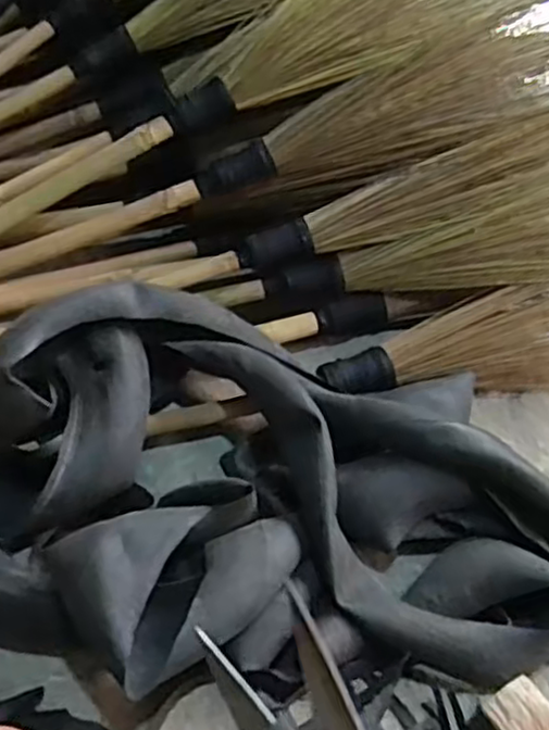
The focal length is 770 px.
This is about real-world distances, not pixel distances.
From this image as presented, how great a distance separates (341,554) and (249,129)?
0.685m

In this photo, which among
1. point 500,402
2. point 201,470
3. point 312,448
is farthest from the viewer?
point 500,402

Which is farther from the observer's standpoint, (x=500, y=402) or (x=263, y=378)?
(x=500, y=402)

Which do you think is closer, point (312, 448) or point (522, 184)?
point (312, 448)

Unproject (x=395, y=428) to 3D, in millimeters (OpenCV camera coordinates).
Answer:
(141, 74, 899)

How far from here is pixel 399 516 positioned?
88.6cm

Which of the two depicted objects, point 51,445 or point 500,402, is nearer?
point 51,445

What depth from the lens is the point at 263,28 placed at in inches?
44.02

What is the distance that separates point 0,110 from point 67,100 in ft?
0.380

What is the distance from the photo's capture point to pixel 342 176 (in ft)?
3.766

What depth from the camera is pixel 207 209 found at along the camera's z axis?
3.949ft

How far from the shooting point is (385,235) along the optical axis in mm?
1125

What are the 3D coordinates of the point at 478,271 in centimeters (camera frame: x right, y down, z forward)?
(29.8, -13.7, 111.3)

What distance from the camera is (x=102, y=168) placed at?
119.8 cm

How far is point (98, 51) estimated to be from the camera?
4.300 feet

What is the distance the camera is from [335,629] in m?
0.782

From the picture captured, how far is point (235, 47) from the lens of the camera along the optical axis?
1143 millimetres

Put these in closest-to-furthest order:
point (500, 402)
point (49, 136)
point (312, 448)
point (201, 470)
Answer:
1. point (312, 448)
2. point (201, 470)
3. point (500, 402)
4. point (49, 136)

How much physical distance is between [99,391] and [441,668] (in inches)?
18.98

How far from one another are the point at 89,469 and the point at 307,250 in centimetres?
45.1

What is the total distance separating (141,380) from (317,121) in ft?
1.533

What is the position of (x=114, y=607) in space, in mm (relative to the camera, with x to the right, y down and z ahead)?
(-148, 225, 720)

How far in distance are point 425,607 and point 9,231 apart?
82.0 centimetres
